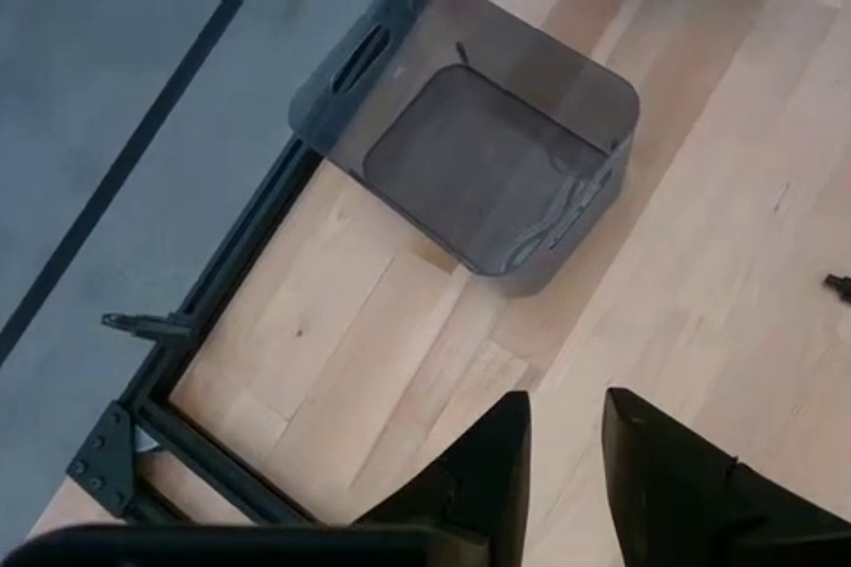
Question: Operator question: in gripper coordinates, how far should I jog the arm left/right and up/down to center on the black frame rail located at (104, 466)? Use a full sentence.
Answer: It's 0.297 m left and 0.175 m down in the gripper's frame.

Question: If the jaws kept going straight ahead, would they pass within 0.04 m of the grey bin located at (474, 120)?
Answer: no

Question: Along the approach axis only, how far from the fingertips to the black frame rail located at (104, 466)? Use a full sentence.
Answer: The axial distance from the jaws to the black frame rail located at (104, 466) is 0.239 m.

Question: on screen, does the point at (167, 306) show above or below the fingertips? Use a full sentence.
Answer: The point at (167, 306) appears above the fingertips in the picture.

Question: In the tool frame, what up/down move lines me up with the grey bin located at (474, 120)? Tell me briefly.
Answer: It's 0.052 m up.

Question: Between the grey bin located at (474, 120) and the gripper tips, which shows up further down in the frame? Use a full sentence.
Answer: The gripper tips are further down in the frame.

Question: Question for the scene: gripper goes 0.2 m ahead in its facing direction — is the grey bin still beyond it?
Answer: yes

